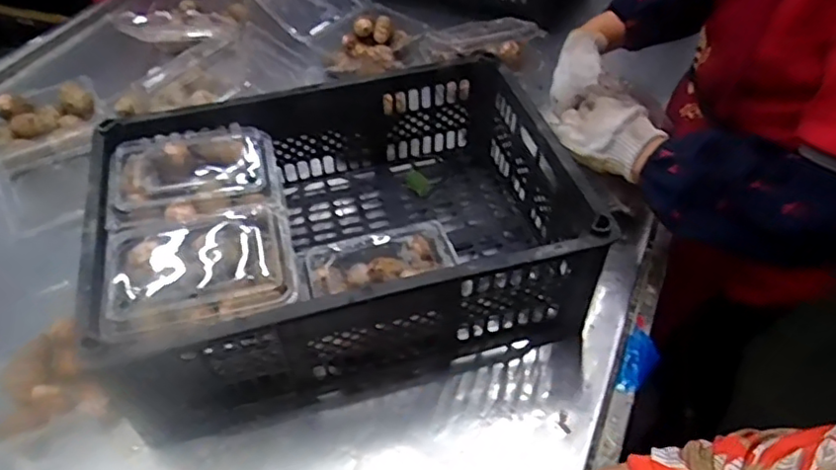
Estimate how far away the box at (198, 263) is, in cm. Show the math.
Edge pixels: (104, 288), (292, 249)
Real size ≈ 18.2 cm
Size in the image = √((292 - 104)² + (288 - 249)²) = 192 px
Focal length ≈ 610 px
Distance from the camera = focal length × real size / size in the image = 610 × 18.2 / 192 = 57.8 cm
